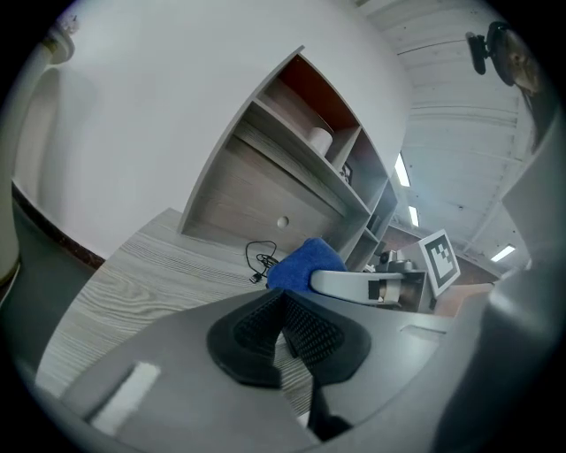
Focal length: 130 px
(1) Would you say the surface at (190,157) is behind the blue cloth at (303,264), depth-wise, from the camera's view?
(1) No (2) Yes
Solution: (2)
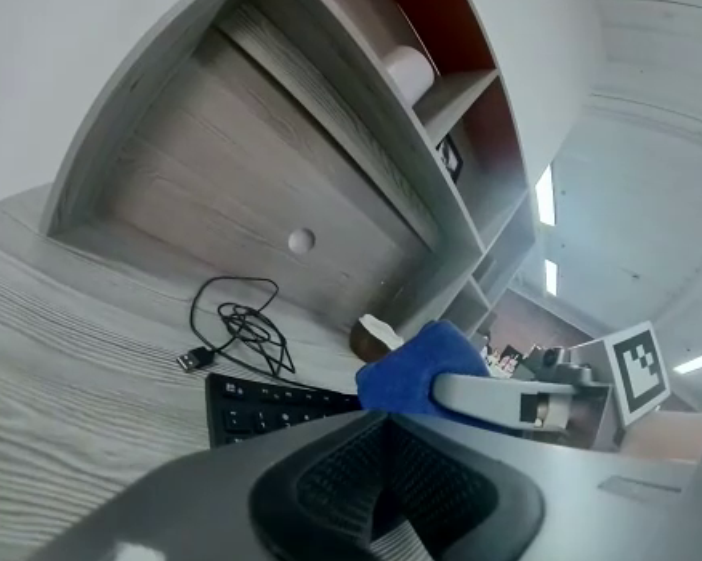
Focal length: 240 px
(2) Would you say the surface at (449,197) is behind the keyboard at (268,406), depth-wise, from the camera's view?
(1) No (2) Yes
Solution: (2)
